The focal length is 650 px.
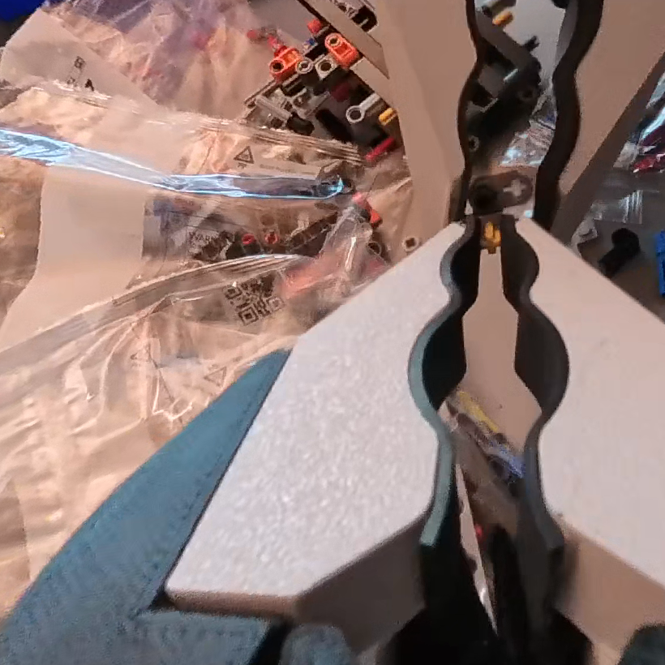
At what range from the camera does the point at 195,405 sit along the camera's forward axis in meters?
0.232

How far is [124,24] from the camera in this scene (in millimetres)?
363

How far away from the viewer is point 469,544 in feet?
0.583

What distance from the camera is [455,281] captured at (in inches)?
4.48
